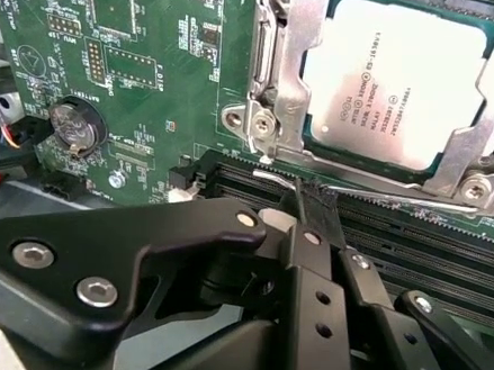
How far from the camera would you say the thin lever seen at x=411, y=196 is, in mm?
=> About 149 mm.
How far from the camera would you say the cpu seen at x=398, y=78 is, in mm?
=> About 119 mm.
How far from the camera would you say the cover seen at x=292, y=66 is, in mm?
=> About 128 mm.
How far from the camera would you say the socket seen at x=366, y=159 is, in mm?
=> About 144 mm.
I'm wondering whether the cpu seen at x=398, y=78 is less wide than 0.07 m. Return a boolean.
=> true
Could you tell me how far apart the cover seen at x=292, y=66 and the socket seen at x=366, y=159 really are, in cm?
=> ~3.8 cm
